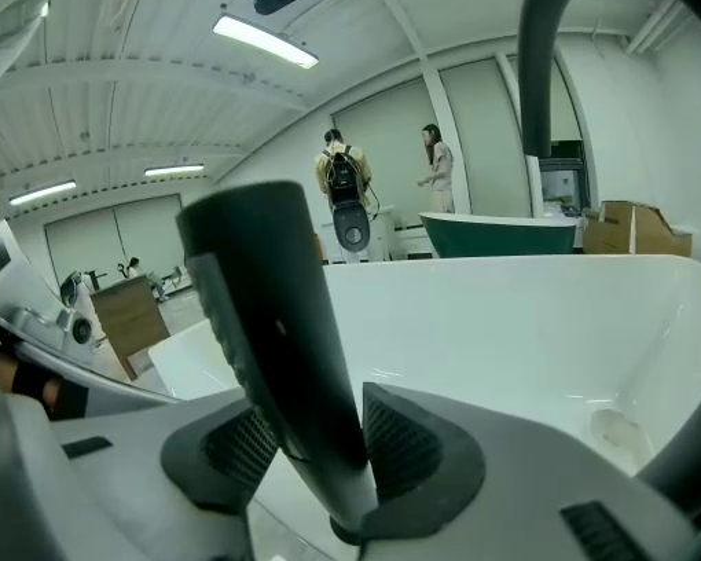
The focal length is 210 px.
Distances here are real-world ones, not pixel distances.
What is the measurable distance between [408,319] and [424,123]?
294.9 cm

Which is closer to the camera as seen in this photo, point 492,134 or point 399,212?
point 492,134

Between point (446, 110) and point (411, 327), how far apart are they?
9.581 ft

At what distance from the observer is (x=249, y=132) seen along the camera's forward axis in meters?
3.20

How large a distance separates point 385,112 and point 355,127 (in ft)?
1.74

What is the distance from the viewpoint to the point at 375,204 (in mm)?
3143

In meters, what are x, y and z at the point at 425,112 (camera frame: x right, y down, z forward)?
(1.097, -2.291, 2.345)

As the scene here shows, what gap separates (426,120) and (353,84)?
116.4 centimetres

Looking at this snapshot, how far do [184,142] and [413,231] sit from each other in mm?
4250

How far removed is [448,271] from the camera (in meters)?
0.67

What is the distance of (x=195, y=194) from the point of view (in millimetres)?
4323

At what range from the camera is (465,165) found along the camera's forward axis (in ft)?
7.80

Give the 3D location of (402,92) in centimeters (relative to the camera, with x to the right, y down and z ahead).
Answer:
(82.2, -266.6, 235.4)

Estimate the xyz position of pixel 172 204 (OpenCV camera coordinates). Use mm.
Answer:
(-4518, -1988, 3983)

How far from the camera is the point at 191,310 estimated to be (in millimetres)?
2651

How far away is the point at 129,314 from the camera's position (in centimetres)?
102.1

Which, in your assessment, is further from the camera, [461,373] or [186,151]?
[186,151]

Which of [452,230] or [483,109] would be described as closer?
[452,230]

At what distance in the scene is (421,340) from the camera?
0.77 metres

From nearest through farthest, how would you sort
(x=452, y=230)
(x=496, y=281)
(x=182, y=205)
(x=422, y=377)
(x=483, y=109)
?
(x=496, y=281) < (x=422, y=377) < (x=452, y=230) < (x=483, y=109) < (x=182, y=205)

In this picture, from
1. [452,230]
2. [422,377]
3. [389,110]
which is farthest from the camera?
[389,110]

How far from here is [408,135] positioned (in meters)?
2.58

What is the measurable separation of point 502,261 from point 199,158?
209.27 inches
